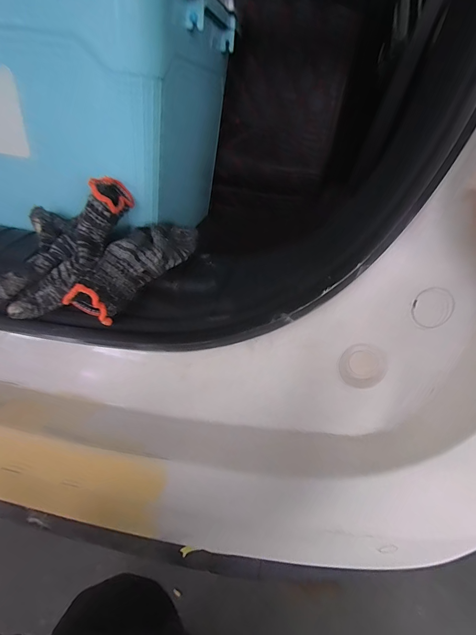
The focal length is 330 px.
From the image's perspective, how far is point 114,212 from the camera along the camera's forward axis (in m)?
0.320

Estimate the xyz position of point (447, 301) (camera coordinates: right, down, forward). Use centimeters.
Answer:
(17.6, -1.3, 27.7)

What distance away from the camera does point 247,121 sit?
0.557 meters

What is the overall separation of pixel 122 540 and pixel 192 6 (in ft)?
1.874

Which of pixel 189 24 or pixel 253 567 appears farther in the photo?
pixel 253 567

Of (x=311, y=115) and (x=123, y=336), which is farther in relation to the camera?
(x=311, y=115)

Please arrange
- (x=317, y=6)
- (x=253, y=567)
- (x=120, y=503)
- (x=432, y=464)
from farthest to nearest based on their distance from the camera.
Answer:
(x=317, y=6) > (x=253, y=567) > (x=120, y=503) > (x=432, y=464)

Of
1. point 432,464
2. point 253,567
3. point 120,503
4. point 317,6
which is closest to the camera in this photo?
point 432,464

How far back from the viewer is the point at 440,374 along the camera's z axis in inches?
11.36

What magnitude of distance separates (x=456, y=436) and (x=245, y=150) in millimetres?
507

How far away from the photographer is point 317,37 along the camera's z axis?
500mm

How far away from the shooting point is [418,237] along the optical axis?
26.9cm

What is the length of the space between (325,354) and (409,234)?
122mm

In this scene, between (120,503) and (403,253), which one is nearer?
(403,253)

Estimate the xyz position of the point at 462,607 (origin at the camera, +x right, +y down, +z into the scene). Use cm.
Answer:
(48.7, 63.1, 71.7)

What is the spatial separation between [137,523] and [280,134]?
590mm

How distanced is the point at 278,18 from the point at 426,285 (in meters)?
0.486

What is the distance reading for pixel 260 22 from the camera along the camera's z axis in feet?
1.644

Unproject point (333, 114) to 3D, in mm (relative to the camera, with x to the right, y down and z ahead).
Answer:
(155, -327, 531)

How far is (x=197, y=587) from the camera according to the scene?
2.386ft

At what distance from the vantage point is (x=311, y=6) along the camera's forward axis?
0.484m

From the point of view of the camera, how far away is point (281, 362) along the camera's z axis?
0.304 m

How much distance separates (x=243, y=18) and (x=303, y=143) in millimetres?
197
